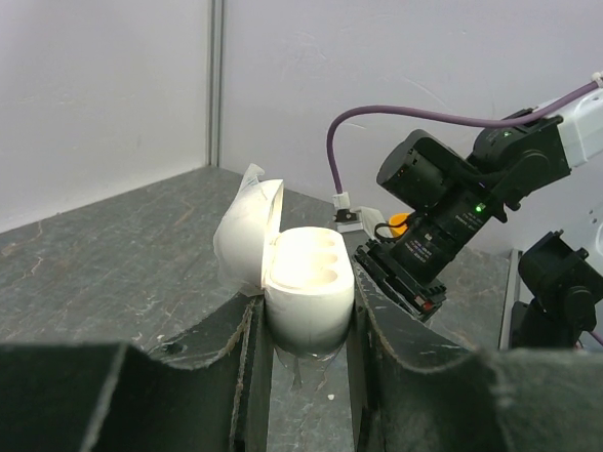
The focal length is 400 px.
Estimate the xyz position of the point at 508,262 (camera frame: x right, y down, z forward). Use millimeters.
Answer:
(377, 67, 715)

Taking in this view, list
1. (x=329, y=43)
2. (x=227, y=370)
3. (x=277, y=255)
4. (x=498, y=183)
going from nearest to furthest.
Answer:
(x=227, y=370), (x=277, y=255), (x=498, y=183), (x=329, y=43)

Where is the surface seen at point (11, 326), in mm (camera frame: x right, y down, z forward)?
(-319, 111, 452)

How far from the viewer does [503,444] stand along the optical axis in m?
0.031

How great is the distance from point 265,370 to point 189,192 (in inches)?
30.39

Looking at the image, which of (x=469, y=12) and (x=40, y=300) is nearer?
(x=40, y=300)

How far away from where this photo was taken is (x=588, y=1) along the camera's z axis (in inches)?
23.11

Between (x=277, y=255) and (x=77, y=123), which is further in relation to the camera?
(x=77, y=123)

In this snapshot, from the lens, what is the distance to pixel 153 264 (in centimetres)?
58.8

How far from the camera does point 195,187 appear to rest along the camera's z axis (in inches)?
34.13

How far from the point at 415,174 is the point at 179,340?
1.110 feet

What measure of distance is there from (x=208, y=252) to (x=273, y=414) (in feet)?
1.009

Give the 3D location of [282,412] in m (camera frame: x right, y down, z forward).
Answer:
(-0.018, 0.181, 0.389)

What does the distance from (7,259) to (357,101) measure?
64.9 centimetres

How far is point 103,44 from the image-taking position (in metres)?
0.700

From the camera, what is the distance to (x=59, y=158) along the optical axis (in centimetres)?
69.7

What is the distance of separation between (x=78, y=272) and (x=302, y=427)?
373mm

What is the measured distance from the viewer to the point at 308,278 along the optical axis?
0.351 feet

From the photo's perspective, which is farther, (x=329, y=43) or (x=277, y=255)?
(x=329, y=43)

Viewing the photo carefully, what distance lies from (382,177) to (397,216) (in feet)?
1.004

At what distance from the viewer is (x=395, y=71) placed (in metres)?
0.758

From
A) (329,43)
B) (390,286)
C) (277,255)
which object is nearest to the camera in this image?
(277,255)

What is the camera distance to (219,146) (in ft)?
3.347
